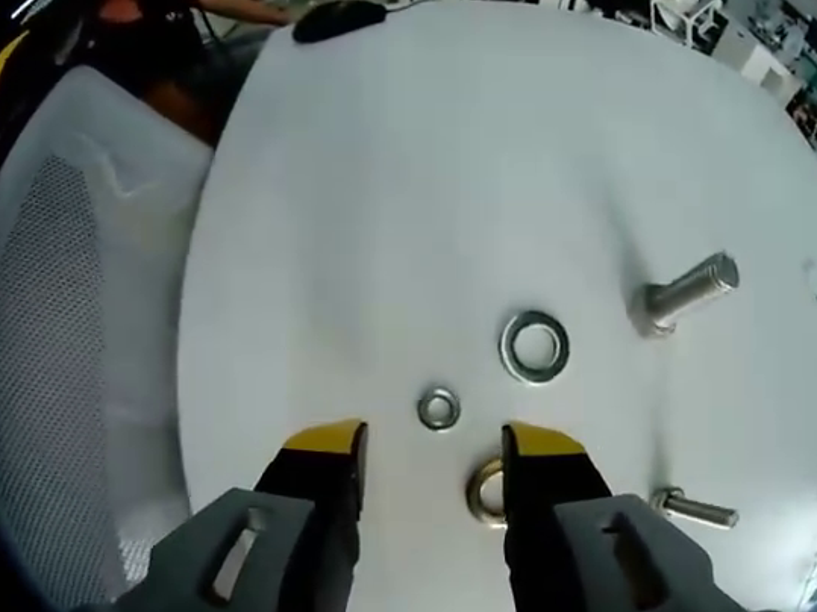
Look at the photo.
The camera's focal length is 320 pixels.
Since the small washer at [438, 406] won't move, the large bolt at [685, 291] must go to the left in the image to meet it.
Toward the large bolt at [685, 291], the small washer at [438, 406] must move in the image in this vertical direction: up.
